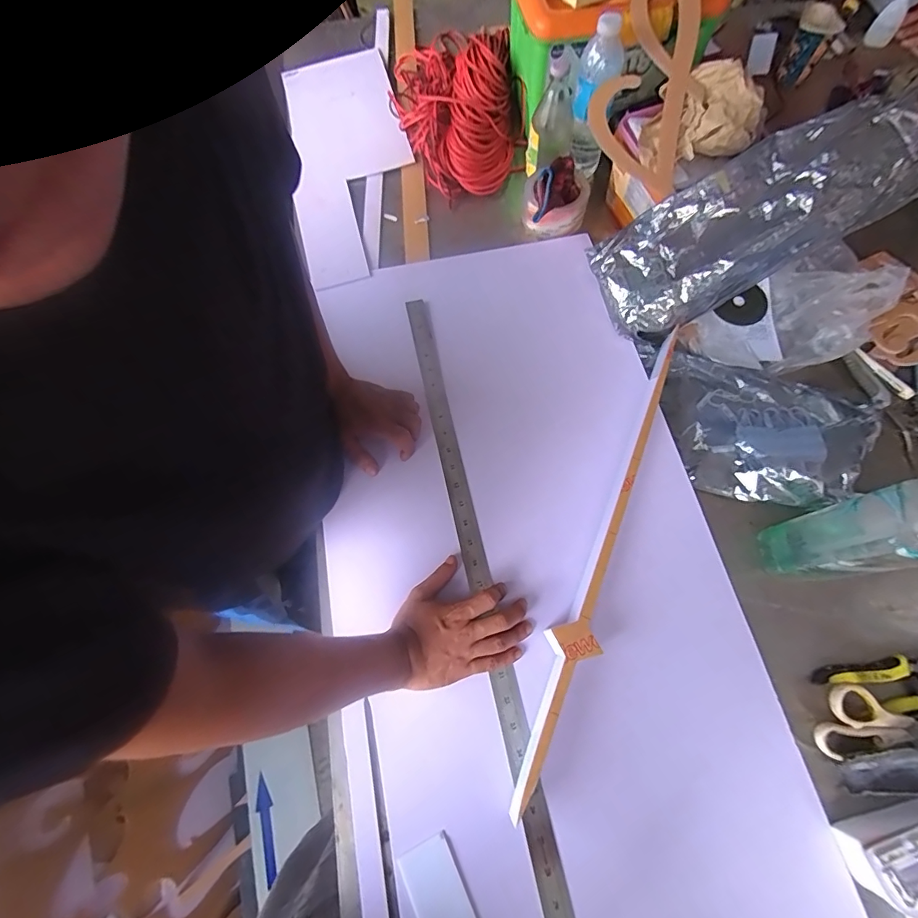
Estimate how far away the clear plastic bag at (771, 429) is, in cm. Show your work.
Endpoints: (661, 397), (868, 453)
Actual size ≈ 27.5 cm
Size in pixels = sqrt((868 - 661)^2 + (453 - 397)^2) = 214 px
Focal length ≈ 450 px
Depth = focal length * actual size / size in pixels = 450 * 27.5 / 214 = 57.8 cm
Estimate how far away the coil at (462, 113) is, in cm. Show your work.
Endpoints: (453, 31), (453, 198)
Actual size ≈ 29.7 cm
Size in pixels = 198 - 31 = 167 px
Depth = focal length * actual size / size in pixels = 450 * 29.7 / 167 = 80.0 cm
